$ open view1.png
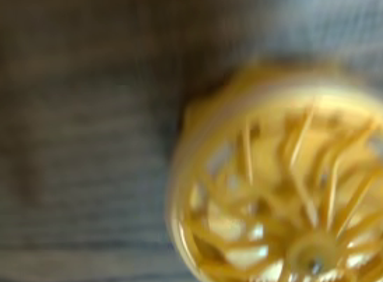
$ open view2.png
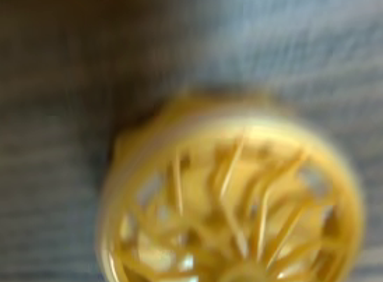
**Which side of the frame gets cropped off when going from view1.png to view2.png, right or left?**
left

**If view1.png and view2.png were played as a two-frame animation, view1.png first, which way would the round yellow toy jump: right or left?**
left

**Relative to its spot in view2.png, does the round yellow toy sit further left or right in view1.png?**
right

